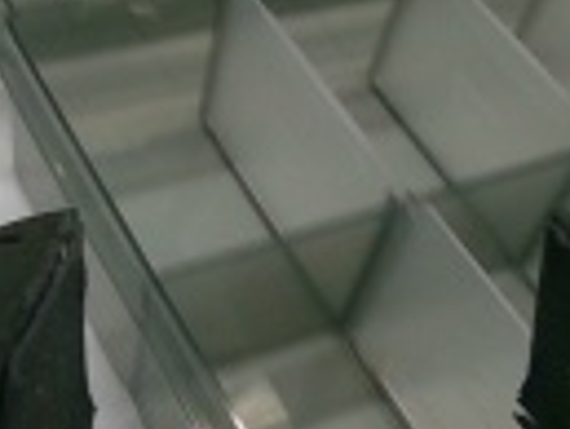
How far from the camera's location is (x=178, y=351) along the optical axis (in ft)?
0.45

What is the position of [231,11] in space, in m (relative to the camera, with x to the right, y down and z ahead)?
(-0.011, -0.041, 0.199)

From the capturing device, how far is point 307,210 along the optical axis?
0.20 m

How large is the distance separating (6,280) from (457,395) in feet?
0.33

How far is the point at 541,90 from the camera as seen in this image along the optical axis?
199 millimetres

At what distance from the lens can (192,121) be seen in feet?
0.73

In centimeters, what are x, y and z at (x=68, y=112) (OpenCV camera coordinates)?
(-4.8, -2.2, 21.2)

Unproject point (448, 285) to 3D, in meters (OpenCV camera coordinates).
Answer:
(0.027, 0.012, 0.161)

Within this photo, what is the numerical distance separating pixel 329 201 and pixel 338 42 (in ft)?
0.20

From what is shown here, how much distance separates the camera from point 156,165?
0.703ft

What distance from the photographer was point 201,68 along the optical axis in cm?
21.1

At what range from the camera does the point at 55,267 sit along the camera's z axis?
88 mm

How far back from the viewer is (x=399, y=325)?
0.18m

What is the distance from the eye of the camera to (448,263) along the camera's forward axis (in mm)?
159
